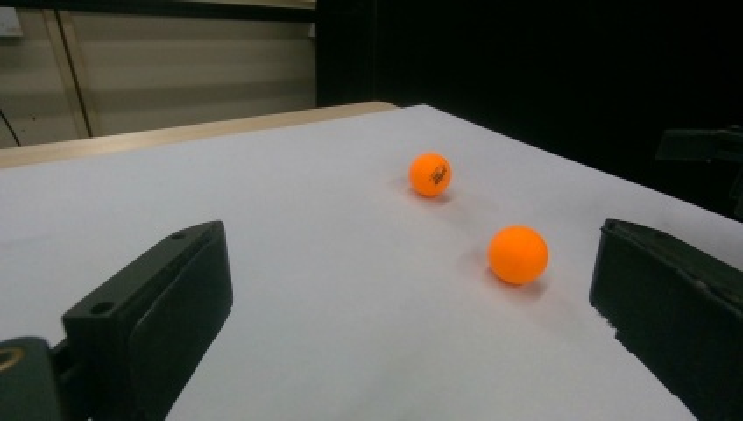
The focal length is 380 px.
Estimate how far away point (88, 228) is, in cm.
26.2
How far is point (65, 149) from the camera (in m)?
0.40
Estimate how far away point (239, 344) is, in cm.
19.8
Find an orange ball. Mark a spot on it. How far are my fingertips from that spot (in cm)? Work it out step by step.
Where the fingertips would meet: at (404, 235), depth: about 11.4 cm
Orange ball: at (519, 249), depth: about 24.9 cm
Forward = object depth - fingertip depth = 24.9 - 11.4 = 13.5 cm
Right of the fingertips: about 8.7 cm
Down from the fingertips: about 1.8 cm
Straight-line distance = sqrt(forward^2 + right^2 + down^2) = sqrt(13.5^2 + 8.7^2 + 1.8^2) = 16.2 cm
